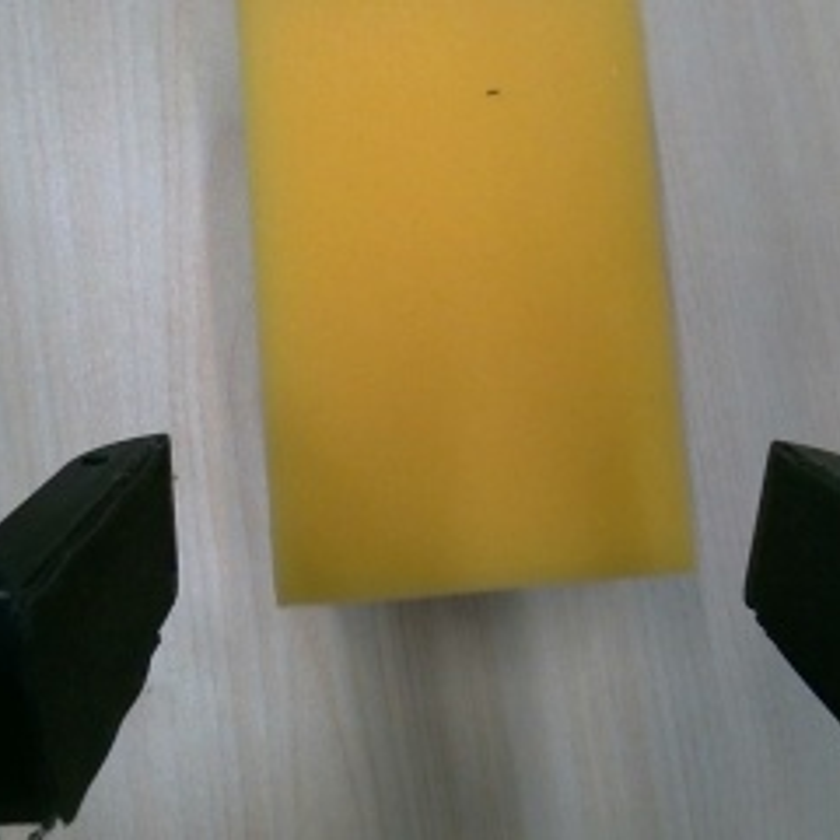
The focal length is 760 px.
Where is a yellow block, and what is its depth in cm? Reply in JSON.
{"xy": [474, 418], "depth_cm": 12.7}
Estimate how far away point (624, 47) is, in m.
0.13
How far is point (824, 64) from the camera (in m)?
0.16
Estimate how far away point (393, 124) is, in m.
0.13
